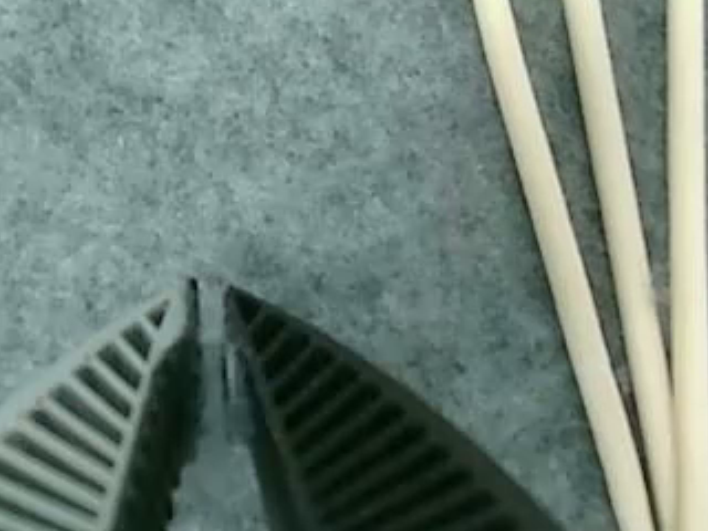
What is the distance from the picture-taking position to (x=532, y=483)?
0.16 m

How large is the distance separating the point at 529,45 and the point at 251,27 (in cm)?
4.6

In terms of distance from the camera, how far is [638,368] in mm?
164

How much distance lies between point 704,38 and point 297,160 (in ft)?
0.25

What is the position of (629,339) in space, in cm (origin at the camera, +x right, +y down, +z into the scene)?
(4.4, 1.2, 16.4)

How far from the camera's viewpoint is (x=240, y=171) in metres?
0.15

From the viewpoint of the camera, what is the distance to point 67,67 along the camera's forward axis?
14.3cm

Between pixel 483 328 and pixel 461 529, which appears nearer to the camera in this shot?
pixel 461 529

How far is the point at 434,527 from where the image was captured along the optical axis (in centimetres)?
9.2

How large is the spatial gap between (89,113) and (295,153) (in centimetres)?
3.1

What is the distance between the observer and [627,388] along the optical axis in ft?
0.54

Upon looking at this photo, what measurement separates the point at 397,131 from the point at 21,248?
59mm

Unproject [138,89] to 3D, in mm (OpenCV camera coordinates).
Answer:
(-32, -26, 146)

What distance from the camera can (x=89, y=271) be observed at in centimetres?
14.3

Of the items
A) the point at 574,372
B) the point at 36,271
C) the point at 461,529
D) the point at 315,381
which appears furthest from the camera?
the point at 574,372

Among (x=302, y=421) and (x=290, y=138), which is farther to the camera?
(x=290, y=138)

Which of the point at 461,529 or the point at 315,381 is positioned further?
the point at 315,381

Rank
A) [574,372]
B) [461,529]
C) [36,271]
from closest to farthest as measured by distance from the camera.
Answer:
[461,529] < [36,271] < [574,372]

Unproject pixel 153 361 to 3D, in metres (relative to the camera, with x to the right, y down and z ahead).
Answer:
(-0.023, 0.011, 0.115)

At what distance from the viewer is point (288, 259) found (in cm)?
15.1

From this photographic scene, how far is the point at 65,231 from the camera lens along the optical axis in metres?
0.14

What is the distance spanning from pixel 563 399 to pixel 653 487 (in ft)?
0.07

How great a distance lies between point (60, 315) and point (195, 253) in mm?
21
